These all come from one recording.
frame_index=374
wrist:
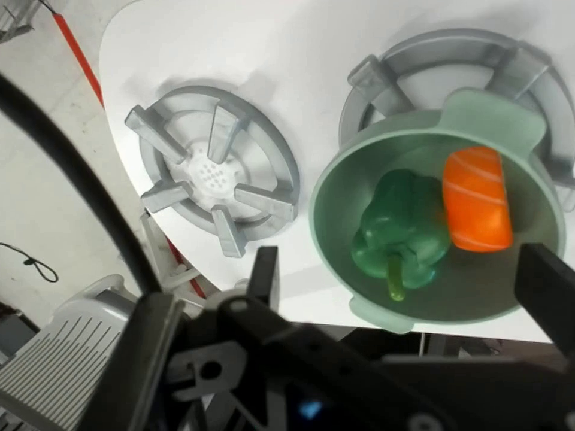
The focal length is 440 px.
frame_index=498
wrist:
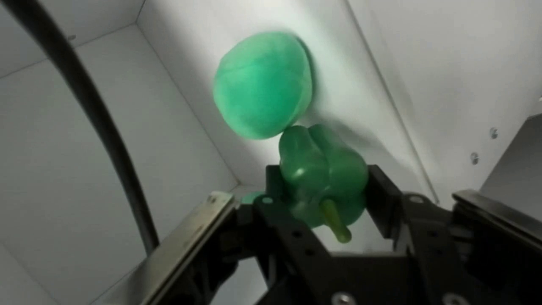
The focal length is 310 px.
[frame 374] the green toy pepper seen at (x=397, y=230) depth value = 20.3 cm
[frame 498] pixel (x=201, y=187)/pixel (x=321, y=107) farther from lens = pixel (x=201, y=187)
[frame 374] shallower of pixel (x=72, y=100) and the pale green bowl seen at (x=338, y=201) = the pale green bowl seen at (x=338, y=201)
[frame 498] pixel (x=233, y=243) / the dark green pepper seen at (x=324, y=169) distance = 5.6 cm
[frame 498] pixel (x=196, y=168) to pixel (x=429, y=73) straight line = 29.0 cm
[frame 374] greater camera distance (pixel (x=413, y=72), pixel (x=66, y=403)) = pixel (x=66, y=403)
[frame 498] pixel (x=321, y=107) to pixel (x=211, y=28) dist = 11.8 cm
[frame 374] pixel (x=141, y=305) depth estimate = 11.4 cm
